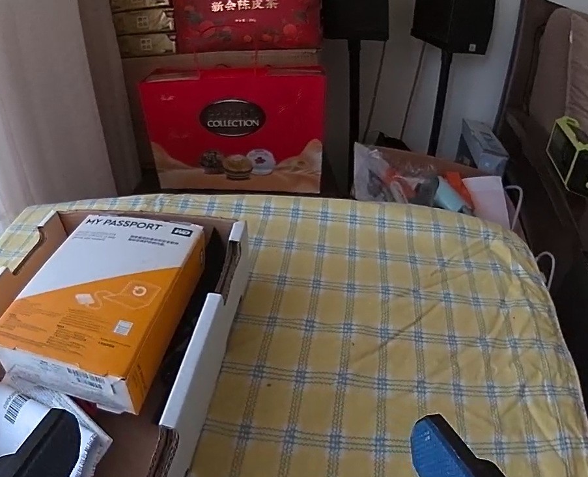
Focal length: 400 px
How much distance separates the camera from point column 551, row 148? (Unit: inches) Close to 24.7in.
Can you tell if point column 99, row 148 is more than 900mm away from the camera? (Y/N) N
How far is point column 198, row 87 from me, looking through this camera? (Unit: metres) Roughly 0.647m.
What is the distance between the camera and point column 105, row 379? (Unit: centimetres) About 17.9cm.
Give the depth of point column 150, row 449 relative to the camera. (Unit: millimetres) The camera is 213mm from point column 150, row 449.
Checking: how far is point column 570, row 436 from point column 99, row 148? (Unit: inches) They're about 28.5in apart.
